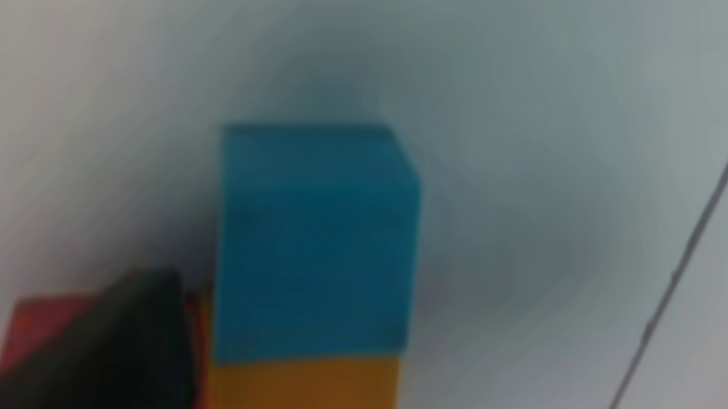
If this photo were flipped top to bottom, which half would the red cube at pixel (32, 327) appear in, right or left?
(A) left
(B) right
Answer: (A) left
When the wrist drifts left in the image from above the red cube at pixel (32, 327), is it going away from or toward the blue cube at pixel (313, 237)?
(A) away from
(B) toward
Answer: (A) away from
